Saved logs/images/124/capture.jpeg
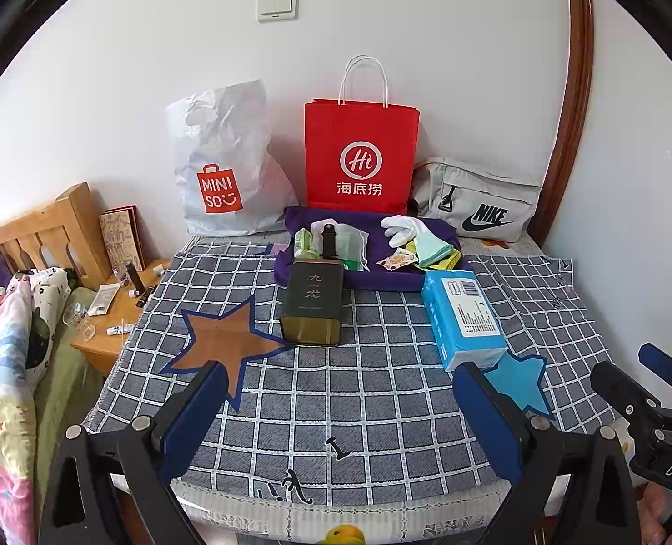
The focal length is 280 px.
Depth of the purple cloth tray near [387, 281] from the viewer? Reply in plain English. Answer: From the lens, the purple cloth tray near [387, 281] is about 45.8 centimeters away.
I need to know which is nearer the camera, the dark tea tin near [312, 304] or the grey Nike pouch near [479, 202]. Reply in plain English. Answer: Out of the dark tea tin near [312, 304] and the grey Nike pouch near [479, 202], closest to the camera is the dark tea tin.
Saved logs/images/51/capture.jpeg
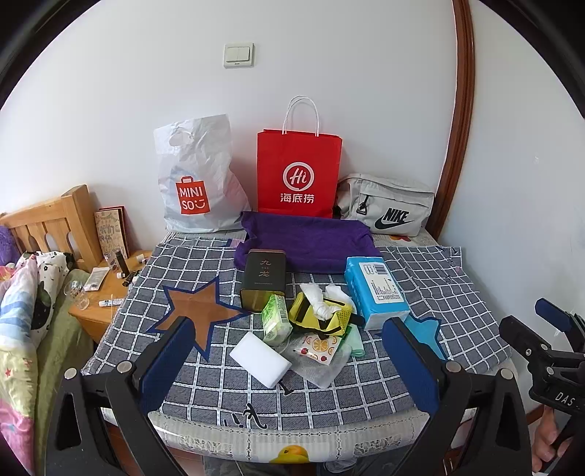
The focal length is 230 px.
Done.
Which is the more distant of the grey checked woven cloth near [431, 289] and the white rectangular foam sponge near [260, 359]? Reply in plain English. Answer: When the grey checked woven cloth near [431, 289] and the white rectangular foam sponge near [260, 359] are compared by camera distance, the farther is the grey checked woven cloth.
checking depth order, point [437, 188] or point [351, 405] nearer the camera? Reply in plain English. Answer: Of point [437, 188] and point [351, 405], the lower depth value goes to point [351, 405].
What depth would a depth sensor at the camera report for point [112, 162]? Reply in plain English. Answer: Looking through the camera, point [112, 162] is about 59.6 centimeters away.
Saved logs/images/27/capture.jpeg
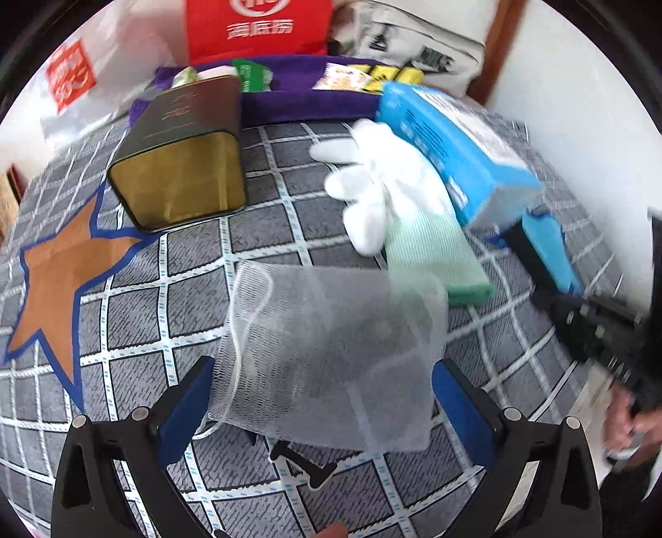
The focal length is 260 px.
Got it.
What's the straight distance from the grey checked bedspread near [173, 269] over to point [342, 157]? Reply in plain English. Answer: The distance of the grey checked bedspread near [173, 269] from point [342, 157] is about 13.7 centimeters.
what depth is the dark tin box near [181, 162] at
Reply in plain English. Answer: The camera sees the dark tin box near [181, 162] at a depth of 10.6 centimeters.
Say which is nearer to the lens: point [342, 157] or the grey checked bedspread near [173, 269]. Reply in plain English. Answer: The nearer to the camera, of point [342, 157] and the grey checked bedspread near [173, 269], is the grey checked bedspread near [173, 269].
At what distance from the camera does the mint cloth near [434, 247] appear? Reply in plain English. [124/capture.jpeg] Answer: The camera is separated from the mint cloth near [434, 247] by 47.3 centimeters.
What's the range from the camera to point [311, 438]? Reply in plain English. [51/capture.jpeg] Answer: By my estimate, point [311, 438] is 23.4 centimeters from the camera.
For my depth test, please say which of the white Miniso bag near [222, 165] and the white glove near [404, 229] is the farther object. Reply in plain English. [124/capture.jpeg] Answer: Given the white Miniso bag near [222, 165] and the white glove near [404, 229], the farther one from the lens is the white glove.
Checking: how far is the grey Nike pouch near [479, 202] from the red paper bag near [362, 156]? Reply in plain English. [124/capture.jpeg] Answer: As the crow flies, the grey Nike pouch near [479, 202] to the red paper bag near [362, 156] is 29.0 centimeters.
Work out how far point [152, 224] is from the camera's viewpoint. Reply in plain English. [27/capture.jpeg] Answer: The distance between the lens and point [152, 224] is 13.6 centimeters.
